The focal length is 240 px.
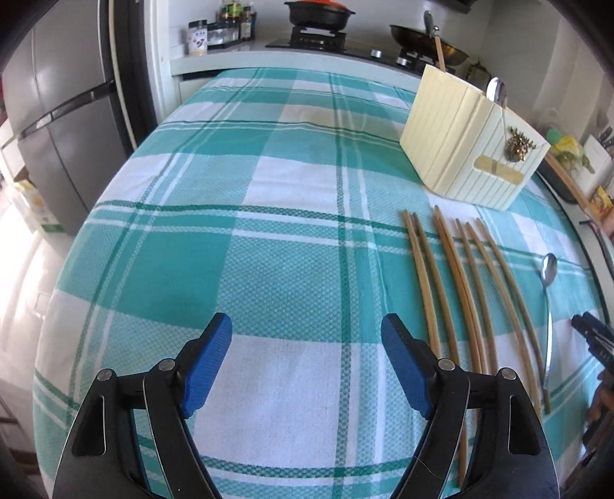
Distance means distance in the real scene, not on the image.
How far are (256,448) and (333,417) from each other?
0.045m

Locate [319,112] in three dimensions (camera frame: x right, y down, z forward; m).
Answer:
(0.021, -0.214, 0.312)

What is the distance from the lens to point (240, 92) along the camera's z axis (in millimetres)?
349

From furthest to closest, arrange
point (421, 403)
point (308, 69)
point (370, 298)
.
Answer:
point (308, 69), point (370, 298), point (421, 403)

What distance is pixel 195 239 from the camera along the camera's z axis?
0.526 feet

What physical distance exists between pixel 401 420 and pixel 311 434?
5.3 centimetres

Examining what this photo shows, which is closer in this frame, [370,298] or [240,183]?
[370,298]

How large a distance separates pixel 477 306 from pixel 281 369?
159 mm

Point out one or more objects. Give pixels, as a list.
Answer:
- gas hob [318,38]

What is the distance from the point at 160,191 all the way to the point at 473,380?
254mm

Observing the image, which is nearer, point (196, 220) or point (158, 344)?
point (158, 344)

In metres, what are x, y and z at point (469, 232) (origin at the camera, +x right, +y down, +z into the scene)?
(0.169, -0.023, 0.201)

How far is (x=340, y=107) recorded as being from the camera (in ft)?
1.101

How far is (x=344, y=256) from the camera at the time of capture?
16.6 cm

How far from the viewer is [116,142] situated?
20.44 inches

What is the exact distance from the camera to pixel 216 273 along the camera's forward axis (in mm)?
148

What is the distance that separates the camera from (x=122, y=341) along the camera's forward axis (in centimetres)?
11.0

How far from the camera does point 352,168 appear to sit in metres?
0.230
